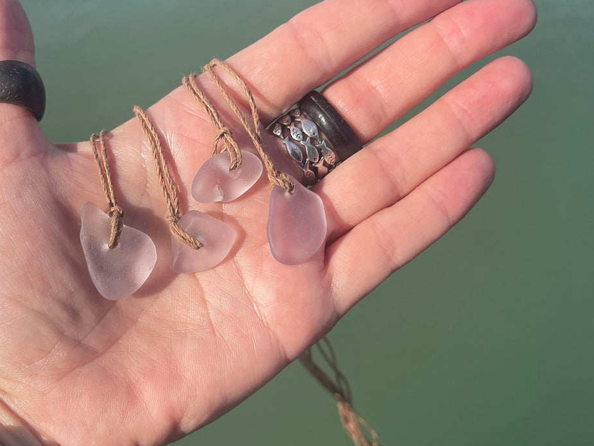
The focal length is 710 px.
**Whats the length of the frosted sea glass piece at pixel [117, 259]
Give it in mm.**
It measures roughly 26 millimeters.

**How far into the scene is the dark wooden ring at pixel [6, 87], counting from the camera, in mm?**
I'd say 188 millimeters.

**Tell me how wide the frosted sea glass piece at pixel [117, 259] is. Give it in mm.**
It measures about 18 millimeters.

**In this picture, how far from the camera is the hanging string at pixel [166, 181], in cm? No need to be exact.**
20 centimeters from the camera.

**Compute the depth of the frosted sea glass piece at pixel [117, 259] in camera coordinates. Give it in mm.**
Close to 187 millimeters.

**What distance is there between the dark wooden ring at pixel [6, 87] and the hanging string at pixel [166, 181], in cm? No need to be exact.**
I'd say 5 centimeters.

